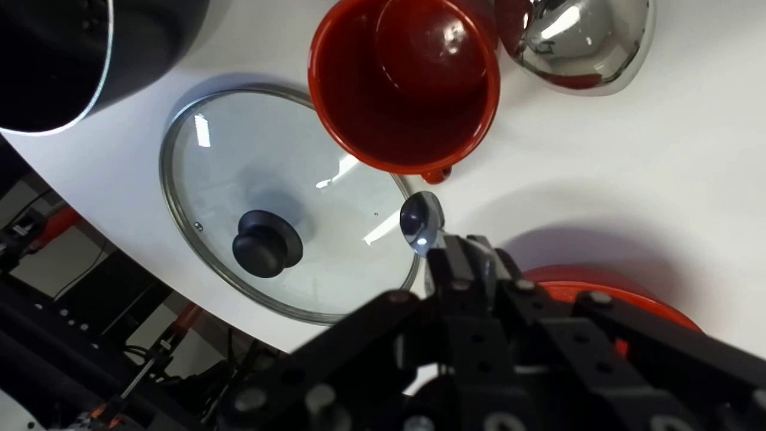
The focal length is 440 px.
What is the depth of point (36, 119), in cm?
28.0
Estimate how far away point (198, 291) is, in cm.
50.9
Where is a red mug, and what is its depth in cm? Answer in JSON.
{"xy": [405, 70], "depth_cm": 27.8}
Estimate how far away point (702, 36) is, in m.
0.231
